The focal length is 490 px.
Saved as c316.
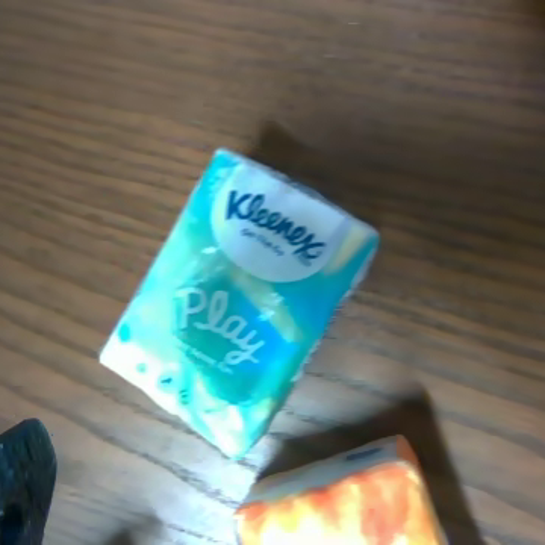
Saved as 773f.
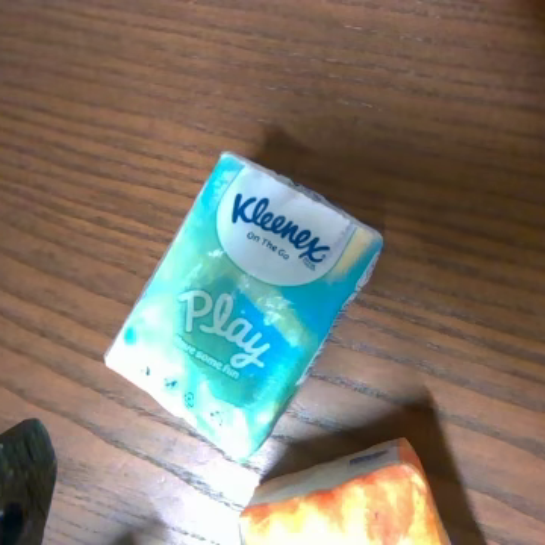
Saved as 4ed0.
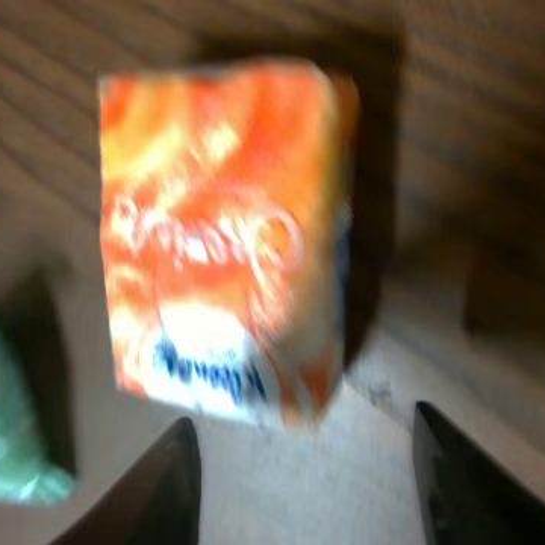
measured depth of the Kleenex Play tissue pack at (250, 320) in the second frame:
5.2 inches
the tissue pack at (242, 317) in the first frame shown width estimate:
2.0 inches
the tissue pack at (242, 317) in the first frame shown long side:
2.9 inches
